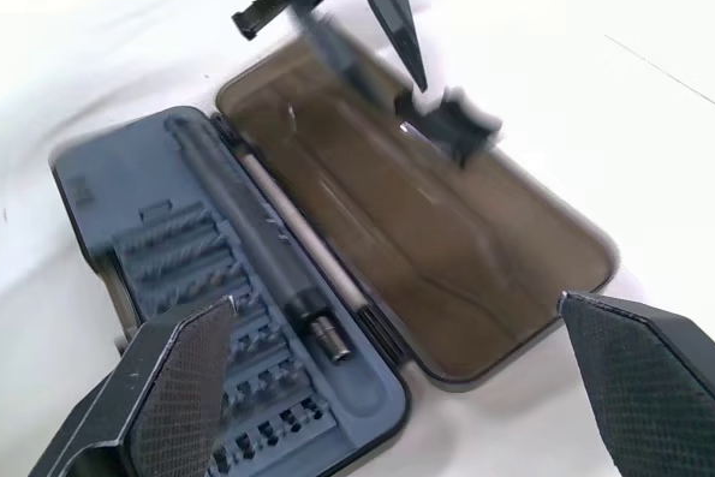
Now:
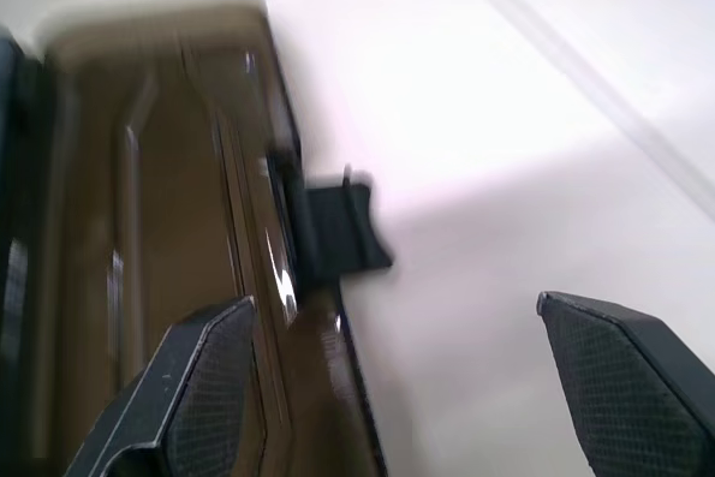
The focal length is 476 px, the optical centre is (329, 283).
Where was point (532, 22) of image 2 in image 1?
[613, 41]
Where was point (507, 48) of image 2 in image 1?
[597, 64]
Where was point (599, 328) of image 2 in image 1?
on the gripper
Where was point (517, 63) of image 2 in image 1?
[607, 74]
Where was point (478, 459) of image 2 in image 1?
hidden
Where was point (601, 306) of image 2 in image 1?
on the gripper
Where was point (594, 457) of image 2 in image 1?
on the gripper
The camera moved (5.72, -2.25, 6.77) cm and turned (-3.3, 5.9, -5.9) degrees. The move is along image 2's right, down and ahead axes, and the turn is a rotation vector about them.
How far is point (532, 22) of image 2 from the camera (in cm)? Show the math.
Same point in image 1: (613, 41)
Lens distortion: small
Without the rotation = (613, 41) rotated by (3.3, -5.9, 5.9) degrees = (581, 48)
Parallax in x = 581 - 532 = 49 px
Pixels from centre = 581 - 329 = 252 px
Depth = (focal length × move right - pixels from centre × move ahead) / parallax = (476 × 5.72 - 252 × 6.77) / 49 = (2722.72 - 1706.04) / 49 = 1016.68 / 49 = 20.7 cm
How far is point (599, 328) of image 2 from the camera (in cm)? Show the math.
Same point in image 1: it moves with the camera, so can't triangulate
Estimated depth ≈ 7.9 cm
